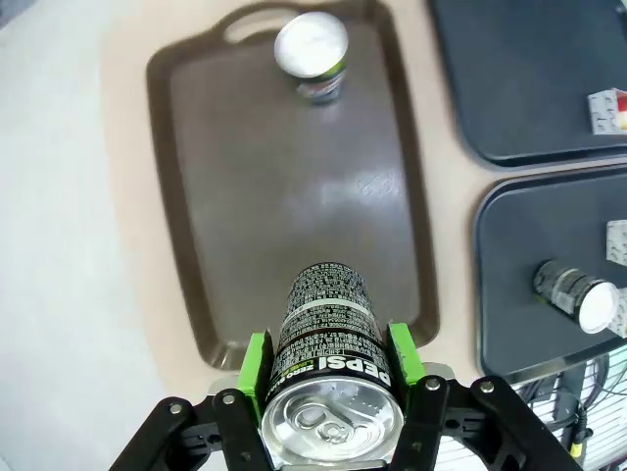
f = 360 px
Which of the spot at (272, 307) and the spot at (427, 86) is the camera farther from?
(A) the spot at (272, 307)
(B) the spot at (427, 86)
Answer: A
What distance is the spot at (578, 72) from the camera at?
(A) 0.322m
(B) 0.185m
(C) 0.561m
Answer: A
Am I right that the spot at (538, 208) is closer to the camera than the spot at (26, 278), or not?
(A) No
(B) Yes
Answer: B
From the camera, how far is the spot at (407, 190)?
(A) 0.235m
(B) 0.587m
(C) 0.372m
Answer: C
